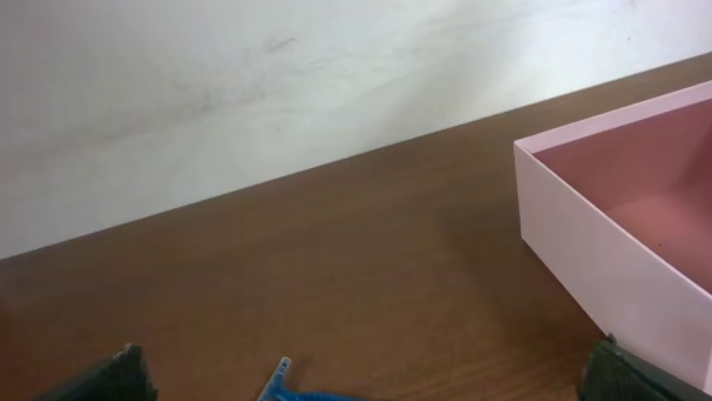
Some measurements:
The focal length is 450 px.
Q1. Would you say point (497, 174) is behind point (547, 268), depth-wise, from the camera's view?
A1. Yes

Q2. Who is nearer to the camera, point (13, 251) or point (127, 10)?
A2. Point (127, 10)

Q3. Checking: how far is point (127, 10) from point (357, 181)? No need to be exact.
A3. 337 mm

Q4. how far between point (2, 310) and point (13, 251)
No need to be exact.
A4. 169 mm

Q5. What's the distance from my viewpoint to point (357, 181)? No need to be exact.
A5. 565 mm

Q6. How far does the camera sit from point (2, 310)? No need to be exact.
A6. 534 mm

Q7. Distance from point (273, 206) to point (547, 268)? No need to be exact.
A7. 344 mm

